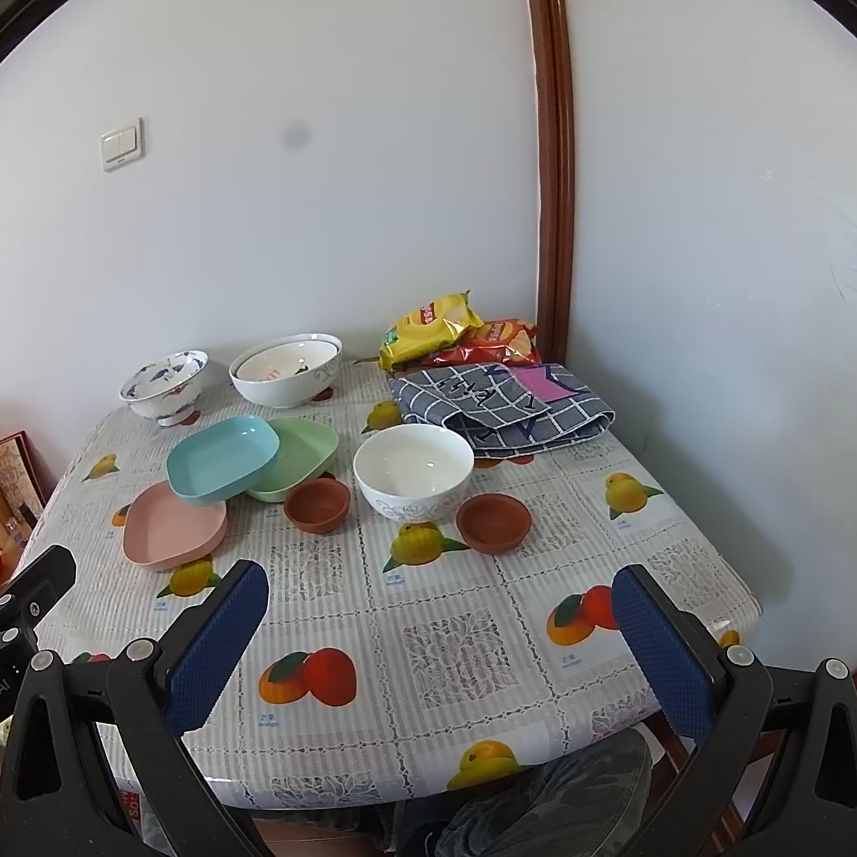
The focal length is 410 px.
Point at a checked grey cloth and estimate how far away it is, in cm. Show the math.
Position in the image: (498, 403)
Edges: (400, 413), (613, 410)
Size in pixels = sqrt((613 - 400)^2 + (413 - 410)^2) = 213 px
Real size ≈ 28.4 cm
Distance from the camera = focal length * real size / size in pixels = 410 * 28.4 / 213 = 54.7 cm
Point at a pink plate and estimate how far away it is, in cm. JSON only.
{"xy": [172, 528], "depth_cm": 40.2}
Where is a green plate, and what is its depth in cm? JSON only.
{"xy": [300, 459], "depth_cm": 50.9}
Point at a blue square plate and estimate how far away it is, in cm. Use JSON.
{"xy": [225, 459], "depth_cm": 45.4}
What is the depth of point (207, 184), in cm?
51.6
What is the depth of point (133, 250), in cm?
52.9
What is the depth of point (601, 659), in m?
0.285
